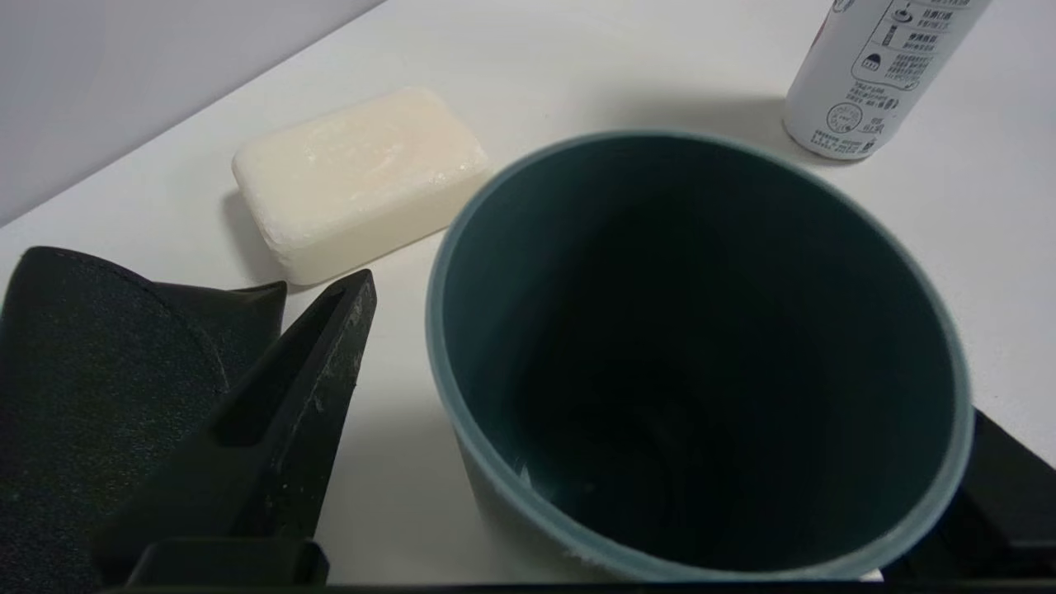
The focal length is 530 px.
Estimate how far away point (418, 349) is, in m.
0.189
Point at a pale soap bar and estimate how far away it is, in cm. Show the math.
Pixel: (360, 178)
Edges: (257, 223), (473, 135)
Apparent size = √((473 − 257)² + (223 − 135)²) = 233 px
Physical size ≈ 8.7 cm
Depth = focal length × physical size / apparent size = 530 × 8.7 / 233 = 19.8 cm
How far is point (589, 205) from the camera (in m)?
0.097
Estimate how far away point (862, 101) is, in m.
0.220
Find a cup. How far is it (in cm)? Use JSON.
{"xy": [702, 378], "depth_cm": 12.4}
